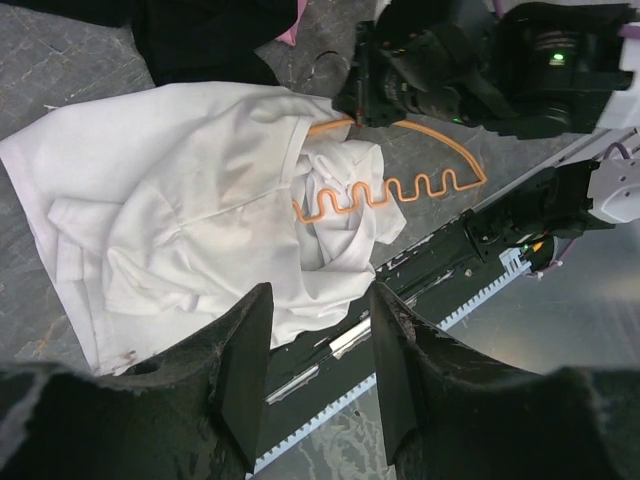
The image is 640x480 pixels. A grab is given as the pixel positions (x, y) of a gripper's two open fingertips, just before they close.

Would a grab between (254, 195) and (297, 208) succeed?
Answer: No

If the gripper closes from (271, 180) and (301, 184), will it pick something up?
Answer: Yes

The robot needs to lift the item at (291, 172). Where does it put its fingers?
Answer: [[275, 134], [316, 150]]

